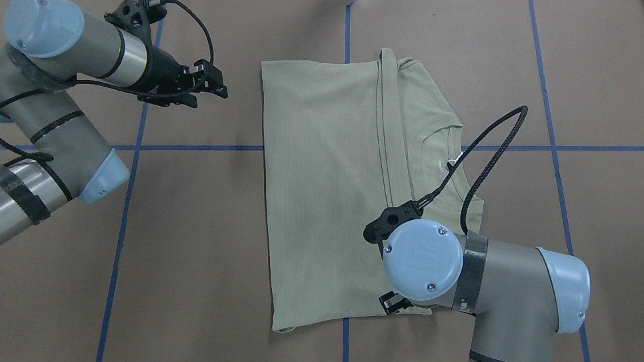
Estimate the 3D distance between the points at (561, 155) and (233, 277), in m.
0.651
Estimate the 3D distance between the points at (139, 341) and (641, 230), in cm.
89.7
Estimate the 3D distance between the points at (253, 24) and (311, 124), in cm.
28.5
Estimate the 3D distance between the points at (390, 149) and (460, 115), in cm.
16.2
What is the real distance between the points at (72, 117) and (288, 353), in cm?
46.9
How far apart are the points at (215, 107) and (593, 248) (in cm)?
76.1
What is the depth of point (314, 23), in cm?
100.8
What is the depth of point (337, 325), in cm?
78.4
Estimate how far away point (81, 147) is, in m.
0.615
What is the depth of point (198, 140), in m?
0.899
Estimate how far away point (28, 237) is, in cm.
82.7
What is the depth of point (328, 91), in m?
0.923
